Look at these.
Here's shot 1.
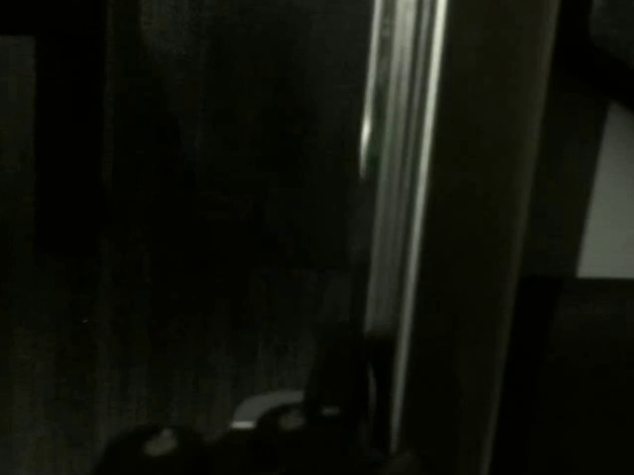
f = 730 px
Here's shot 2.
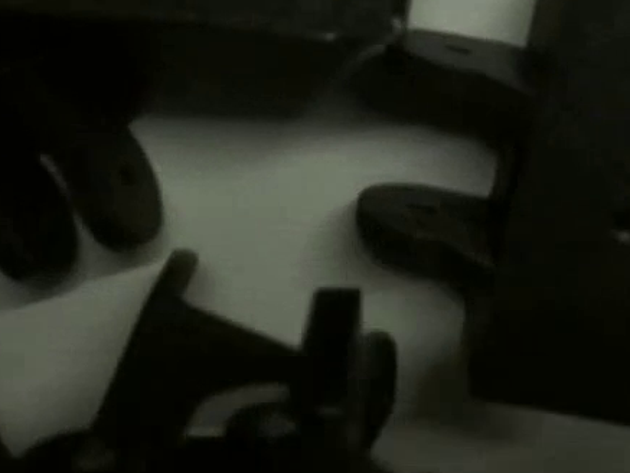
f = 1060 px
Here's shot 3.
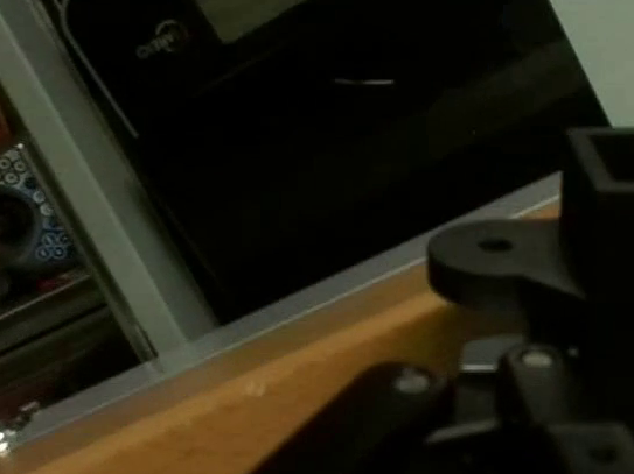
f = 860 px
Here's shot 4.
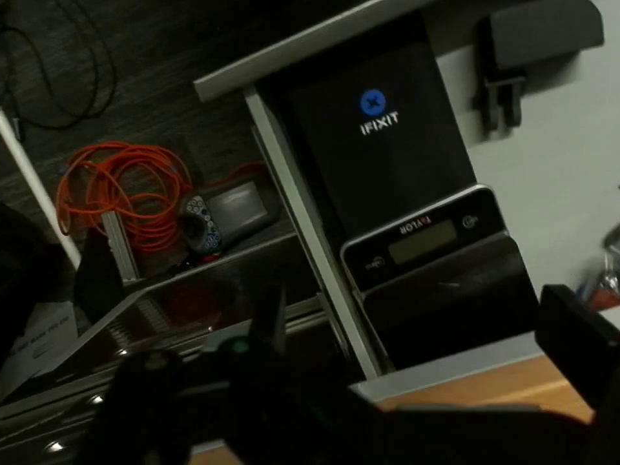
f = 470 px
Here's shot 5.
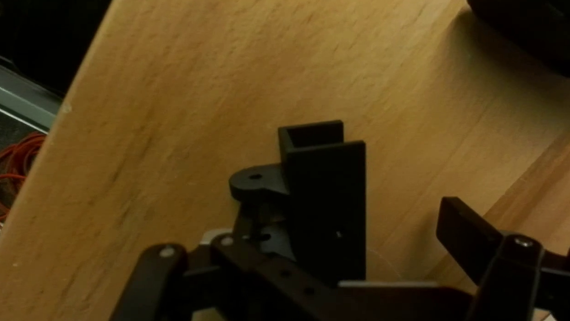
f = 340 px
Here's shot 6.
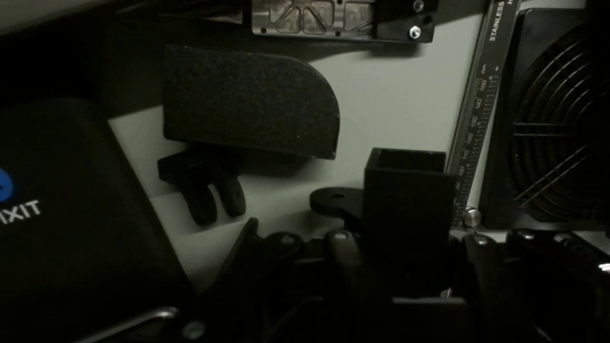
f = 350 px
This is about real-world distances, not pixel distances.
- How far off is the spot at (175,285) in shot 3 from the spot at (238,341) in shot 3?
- roughly 79 millimetres
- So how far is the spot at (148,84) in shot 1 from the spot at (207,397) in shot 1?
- roughly 446 millimetres
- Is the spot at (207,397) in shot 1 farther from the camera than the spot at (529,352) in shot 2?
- yes
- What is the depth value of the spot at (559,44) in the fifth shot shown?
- roughly 133 millimetres
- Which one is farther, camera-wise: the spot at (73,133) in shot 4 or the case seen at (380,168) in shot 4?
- the spot at (73,133) in shot 4
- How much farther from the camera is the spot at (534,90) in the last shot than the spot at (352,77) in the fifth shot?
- 43 millimetres
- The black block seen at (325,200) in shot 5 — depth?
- roughly 135 millimetres
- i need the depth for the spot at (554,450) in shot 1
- roughly 169 millimetres
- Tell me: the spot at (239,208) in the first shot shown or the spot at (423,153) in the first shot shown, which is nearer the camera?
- the spot at (423,153) in the first shot shown
